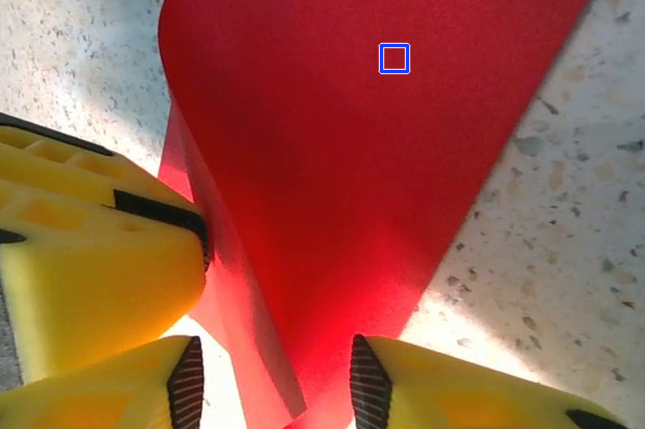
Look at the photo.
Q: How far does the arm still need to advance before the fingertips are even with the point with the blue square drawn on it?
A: 0.029 m
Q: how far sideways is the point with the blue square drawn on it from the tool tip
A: 0.023 m right
